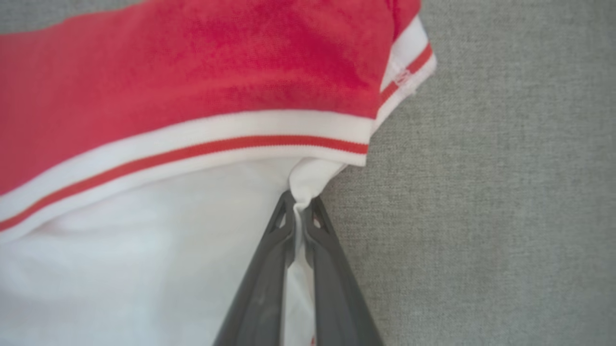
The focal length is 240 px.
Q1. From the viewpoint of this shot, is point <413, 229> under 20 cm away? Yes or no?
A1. yes

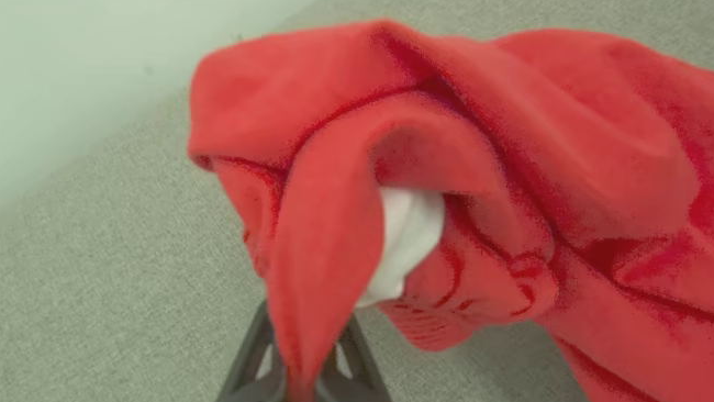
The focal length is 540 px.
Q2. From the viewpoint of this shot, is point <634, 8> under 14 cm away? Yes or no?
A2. no

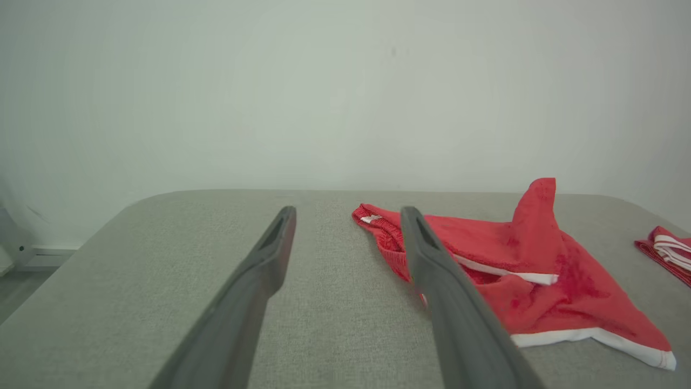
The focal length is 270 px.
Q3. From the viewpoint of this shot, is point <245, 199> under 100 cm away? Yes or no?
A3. yes

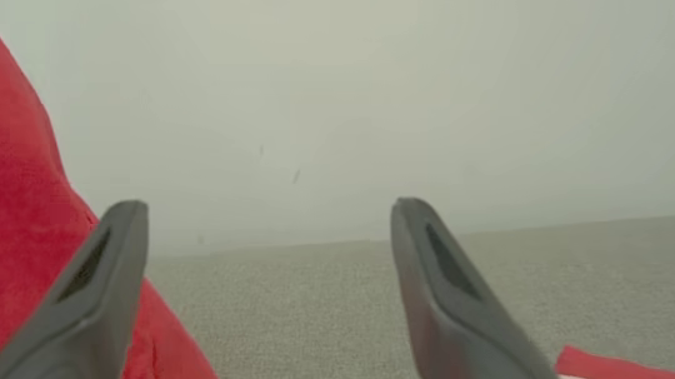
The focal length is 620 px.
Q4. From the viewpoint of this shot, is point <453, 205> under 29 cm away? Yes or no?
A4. no

